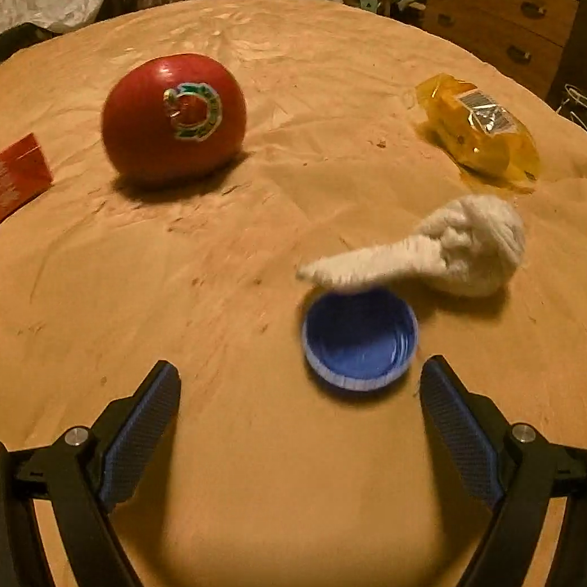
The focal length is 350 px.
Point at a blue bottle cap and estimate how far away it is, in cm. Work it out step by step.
Pixel: (360, 340)
Opposite edges: (303, 347), (418, 335)
Apparent size = sqrt((418 - 303)^2 + (347 - 335)^2) = 116 px
Real size ≈ 4.1 cm
Depth = focal length * real size / apparent size = 350 * 4.1 / 116 = 12.4 cm
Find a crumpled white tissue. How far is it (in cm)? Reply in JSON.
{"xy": [455, 248], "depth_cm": 12.3}
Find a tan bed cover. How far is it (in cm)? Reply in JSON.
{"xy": [242, 467], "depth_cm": 9.6}
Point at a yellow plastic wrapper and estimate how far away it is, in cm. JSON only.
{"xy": [480, 133], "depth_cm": 18.0}
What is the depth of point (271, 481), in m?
0.094
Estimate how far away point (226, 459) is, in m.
0.097
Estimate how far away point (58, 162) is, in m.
0.196
